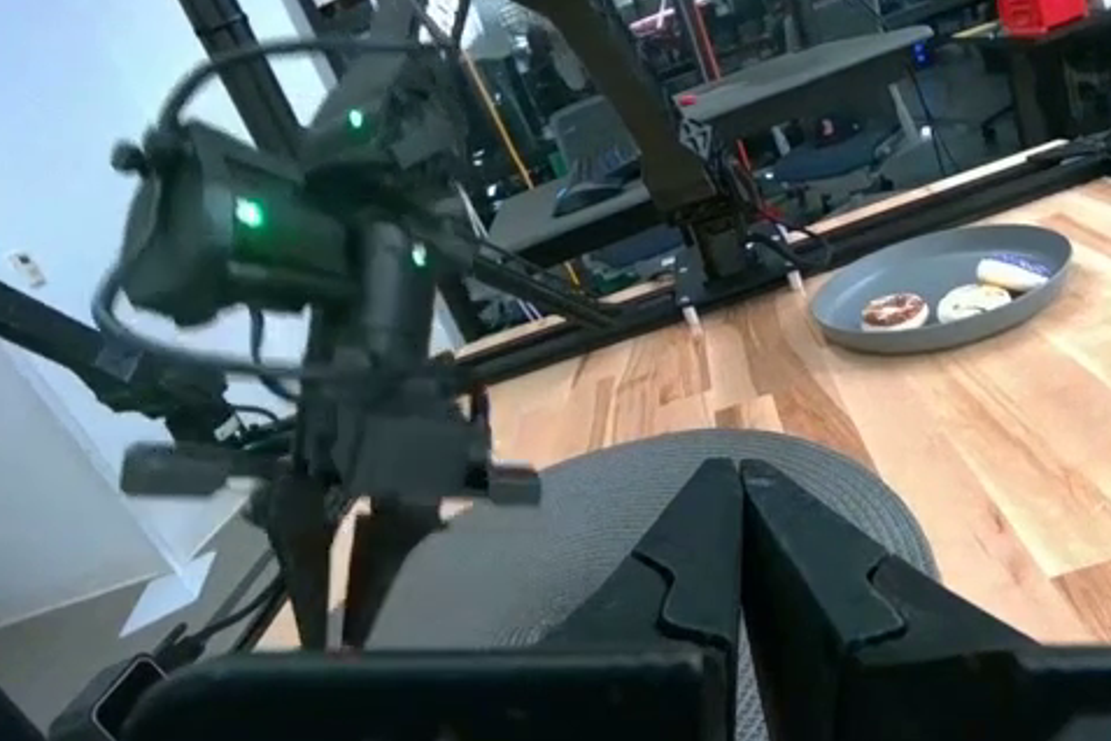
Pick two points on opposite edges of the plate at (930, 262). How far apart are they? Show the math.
Actual size ≈ 18.5 cm
Edges: (814, 316), (1068, 265)
Apparent size = sqrt((1068 - 814)^2 + (316 - 265)^2) = 259 px
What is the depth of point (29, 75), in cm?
247.4
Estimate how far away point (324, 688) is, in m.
0.035
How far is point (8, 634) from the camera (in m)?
2.732
